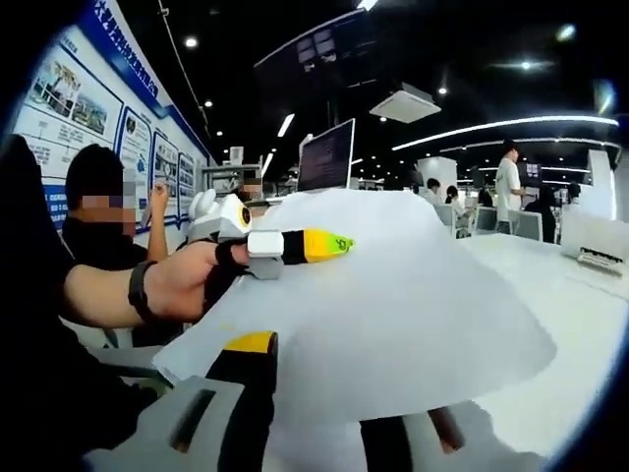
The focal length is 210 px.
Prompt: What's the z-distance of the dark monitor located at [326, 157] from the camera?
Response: 665 mm

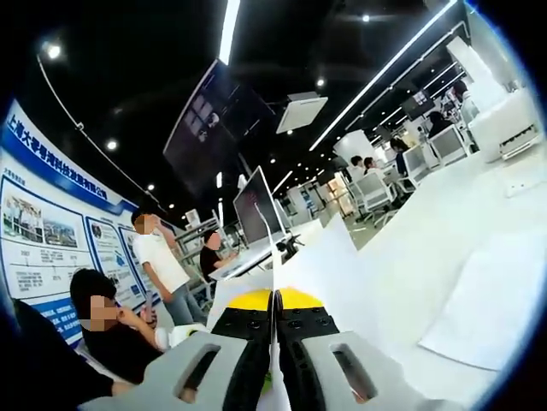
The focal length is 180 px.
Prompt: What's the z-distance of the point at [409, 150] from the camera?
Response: 1859 mm

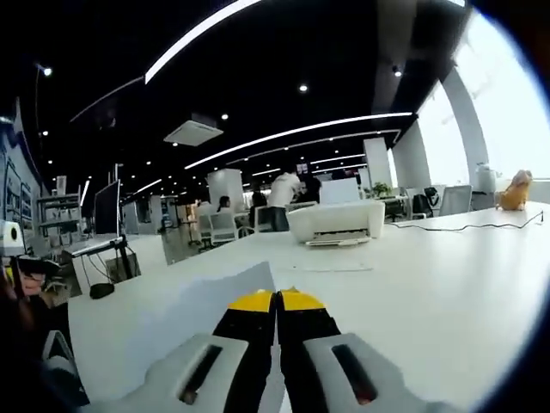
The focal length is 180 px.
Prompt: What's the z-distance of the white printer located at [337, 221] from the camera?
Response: 740 mm

